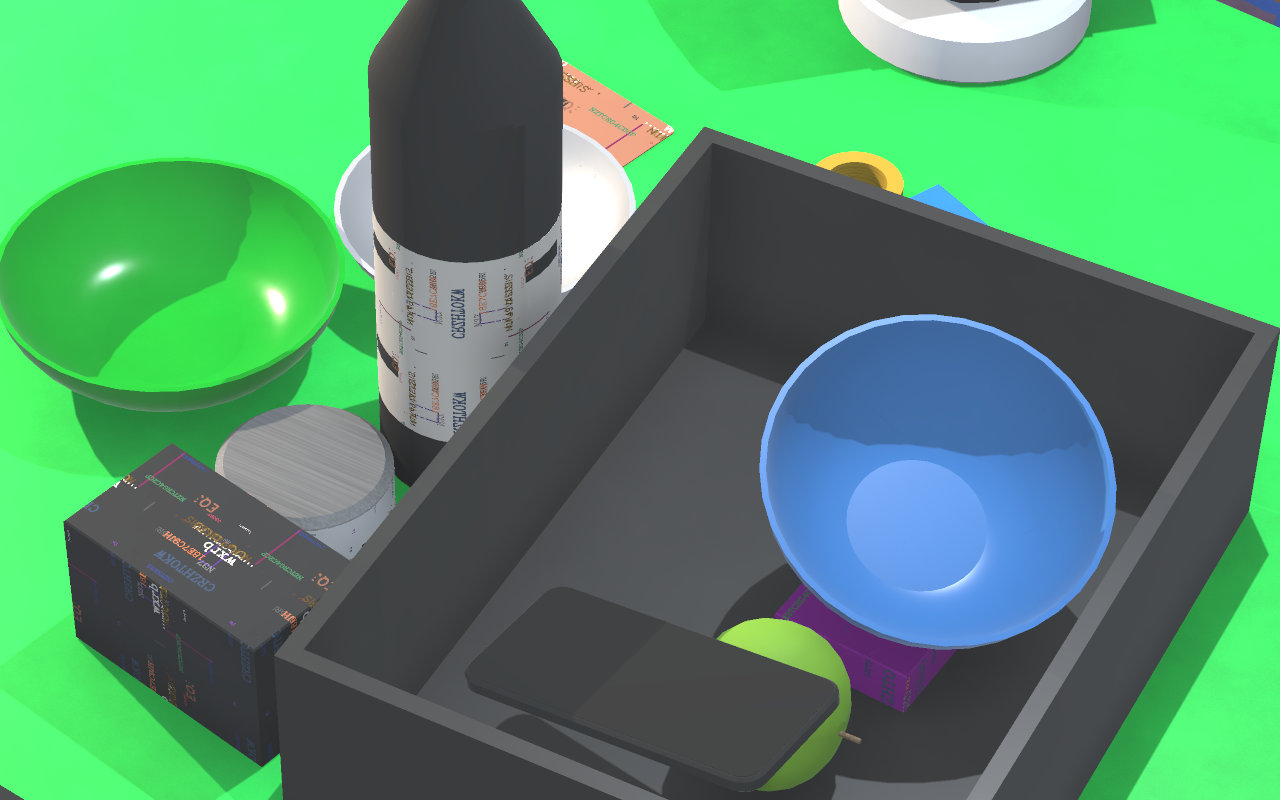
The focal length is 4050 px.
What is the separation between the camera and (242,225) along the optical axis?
2058mm

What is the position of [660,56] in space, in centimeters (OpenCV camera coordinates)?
(1.1, -18.7, 220.0)

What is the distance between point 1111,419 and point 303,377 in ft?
1.312

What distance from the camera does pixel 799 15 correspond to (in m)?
2.229

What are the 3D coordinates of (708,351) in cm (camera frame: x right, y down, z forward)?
(3.4, -2.4, 202.6)

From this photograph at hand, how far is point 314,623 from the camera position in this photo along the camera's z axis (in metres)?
1.726

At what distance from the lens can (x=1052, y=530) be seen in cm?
186.8

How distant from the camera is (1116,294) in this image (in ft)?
6.223

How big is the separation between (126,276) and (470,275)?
10.82 inches

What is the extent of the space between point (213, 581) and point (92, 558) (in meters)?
0.064

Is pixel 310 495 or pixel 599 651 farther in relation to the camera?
pixel 310 495

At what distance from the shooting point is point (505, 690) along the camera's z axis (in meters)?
1.762

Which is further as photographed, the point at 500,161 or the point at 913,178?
the point at 913,178

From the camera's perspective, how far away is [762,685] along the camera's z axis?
174.6 cm

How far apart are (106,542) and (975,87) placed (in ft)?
1.989

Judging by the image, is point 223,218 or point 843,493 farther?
point 223,218

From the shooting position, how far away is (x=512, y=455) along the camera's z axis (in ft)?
6.105
